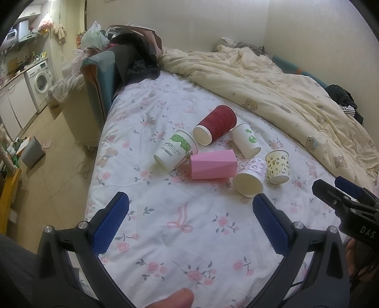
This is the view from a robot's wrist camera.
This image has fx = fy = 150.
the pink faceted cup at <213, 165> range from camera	30 cm
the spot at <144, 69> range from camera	84 cm
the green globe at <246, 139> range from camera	36 cm
